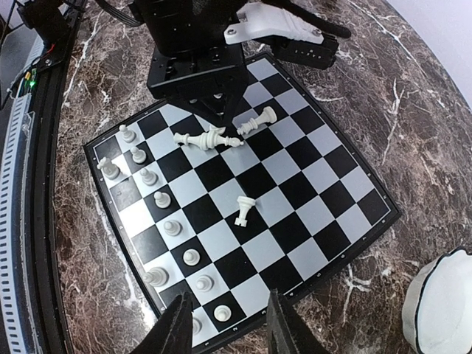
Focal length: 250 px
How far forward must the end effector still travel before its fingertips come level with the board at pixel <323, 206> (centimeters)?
15.0 centimeters.
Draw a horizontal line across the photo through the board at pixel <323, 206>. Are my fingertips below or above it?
In the photo, the fingertips are below the board at pixel <323, 206>.
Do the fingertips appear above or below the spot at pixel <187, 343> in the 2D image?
In the 2D image, the fingertips are above the spot at pixel <187, 343>.
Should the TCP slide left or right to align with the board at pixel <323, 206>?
The board at pixel <323, 206>? right.
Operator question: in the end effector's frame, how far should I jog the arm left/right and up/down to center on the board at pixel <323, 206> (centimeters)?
Move 9.7 centimeters to the right and 4.8 centimeters down.
